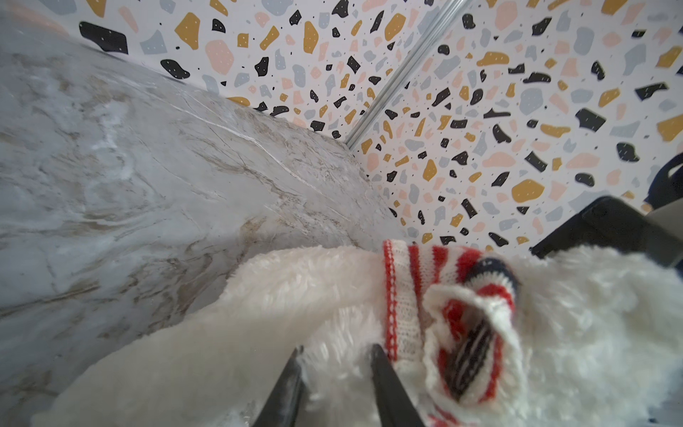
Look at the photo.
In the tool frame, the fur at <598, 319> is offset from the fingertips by 9 centimeters to the right, 2 centimeters up and 0 centimeters back.
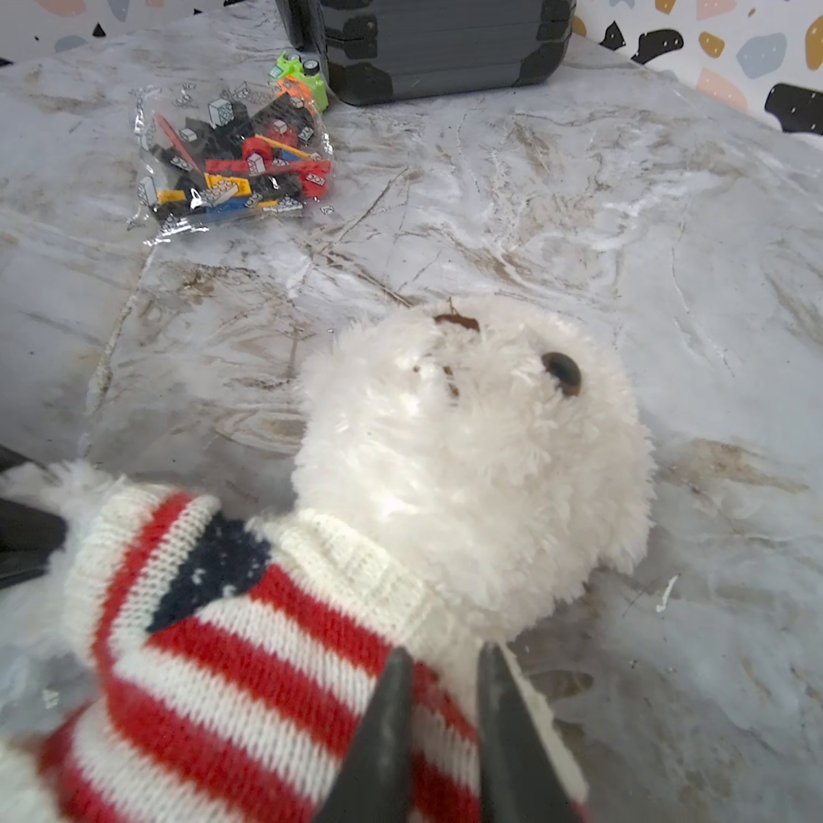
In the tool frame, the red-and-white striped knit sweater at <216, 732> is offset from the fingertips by 4 centimeters to the left, 1 centimeter down and 1 centimeter back.
